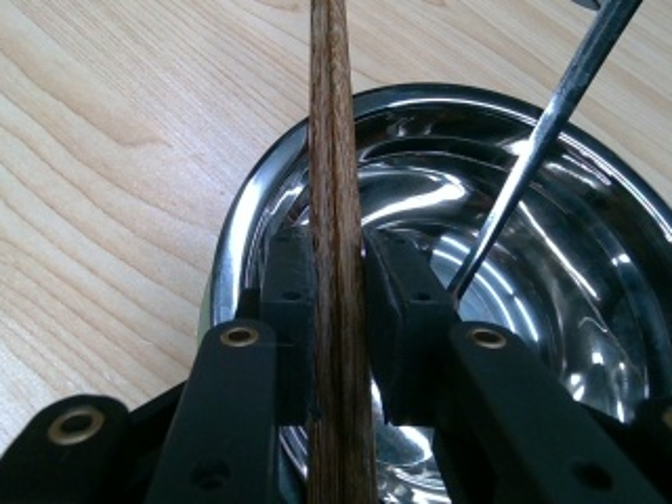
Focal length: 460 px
Q: Do you have the thin metal rod in sight? True or false?
A: True
Q: Where in the image do you see a shiny steel bowl, and how far from the camera (in mm)?
A: column 593, row 261, 150 mm
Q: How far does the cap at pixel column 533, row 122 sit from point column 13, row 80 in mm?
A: Not found
